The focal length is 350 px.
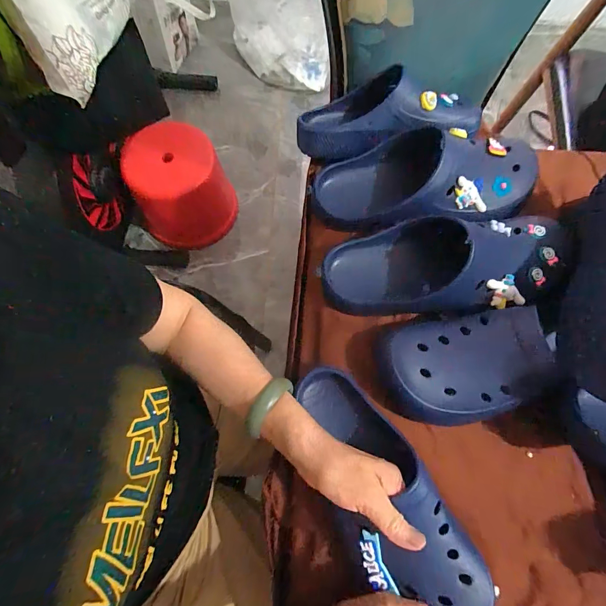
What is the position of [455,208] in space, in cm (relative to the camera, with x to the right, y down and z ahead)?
(19.5, -12.0, 45.2)

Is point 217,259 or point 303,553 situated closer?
point 303,553

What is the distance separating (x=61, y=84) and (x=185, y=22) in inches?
44.67

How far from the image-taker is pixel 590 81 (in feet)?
3.013

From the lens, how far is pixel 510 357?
1.192 feet

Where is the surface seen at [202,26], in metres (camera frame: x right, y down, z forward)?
(-0.403, -1.110, 1.422)

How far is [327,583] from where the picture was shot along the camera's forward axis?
353 mm

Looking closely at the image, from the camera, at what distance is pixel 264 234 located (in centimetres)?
115.2

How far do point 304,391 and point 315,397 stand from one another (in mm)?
14

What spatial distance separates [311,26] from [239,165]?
53.8 cm

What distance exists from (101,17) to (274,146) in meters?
0.875

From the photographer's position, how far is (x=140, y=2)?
3.649 ft

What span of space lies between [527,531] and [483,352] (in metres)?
0.194

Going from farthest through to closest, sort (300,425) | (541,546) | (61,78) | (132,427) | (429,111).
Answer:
(429,111), (61,78), (541,546), (300,425), (132,427)

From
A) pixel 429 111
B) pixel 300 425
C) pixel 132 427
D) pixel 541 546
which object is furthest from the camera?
pixel 429 111

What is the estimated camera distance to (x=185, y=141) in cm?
96.3

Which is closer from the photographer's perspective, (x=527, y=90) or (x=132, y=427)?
(x=132, y=427)

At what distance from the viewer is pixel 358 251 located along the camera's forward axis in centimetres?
45.1

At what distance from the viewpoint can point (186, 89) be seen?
134.7cm

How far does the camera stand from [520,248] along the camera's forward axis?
1.375 feet

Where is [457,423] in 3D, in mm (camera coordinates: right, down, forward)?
(169, 131, 386)

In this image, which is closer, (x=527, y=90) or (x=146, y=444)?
(x=146, y=444)

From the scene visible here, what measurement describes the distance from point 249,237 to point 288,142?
1.317 feet
